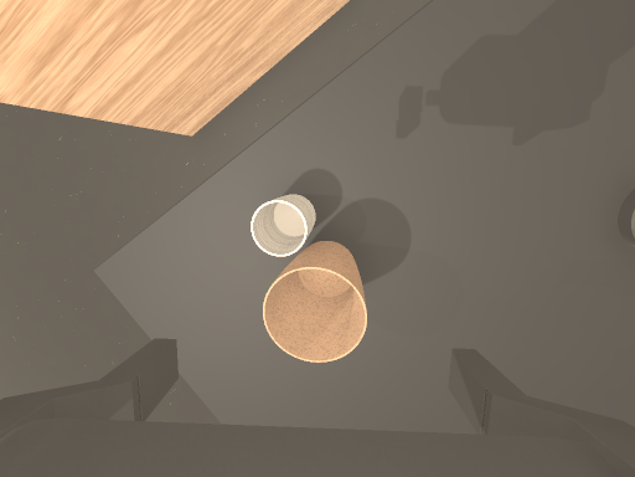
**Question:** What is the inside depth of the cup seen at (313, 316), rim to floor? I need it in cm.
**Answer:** ~12.2 centimetres

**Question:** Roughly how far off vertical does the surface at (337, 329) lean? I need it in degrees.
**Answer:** ~3 deg

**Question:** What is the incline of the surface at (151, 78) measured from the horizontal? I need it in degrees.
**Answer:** ~90 deg

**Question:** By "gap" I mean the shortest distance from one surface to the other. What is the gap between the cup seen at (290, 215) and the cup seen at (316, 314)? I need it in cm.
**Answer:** ~0.6 centimetres

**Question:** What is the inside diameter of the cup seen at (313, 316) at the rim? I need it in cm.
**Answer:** ~9.5 centimetres

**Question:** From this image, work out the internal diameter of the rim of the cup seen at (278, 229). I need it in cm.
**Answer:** ~5.6 centimetres

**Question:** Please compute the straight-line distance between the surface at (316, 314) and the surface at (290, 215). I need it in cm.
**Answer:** ~13.1 centimetres

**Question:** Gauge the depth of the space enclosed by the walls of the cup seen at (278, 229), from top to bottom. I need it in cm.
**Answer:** ~7.7 centimetres

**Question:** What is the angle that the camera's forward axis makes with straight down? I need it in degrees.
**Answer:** ~16 deg

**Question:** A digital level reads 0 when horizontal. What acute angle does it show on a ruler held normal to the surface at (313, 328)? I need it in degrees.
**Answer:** ~4 deg

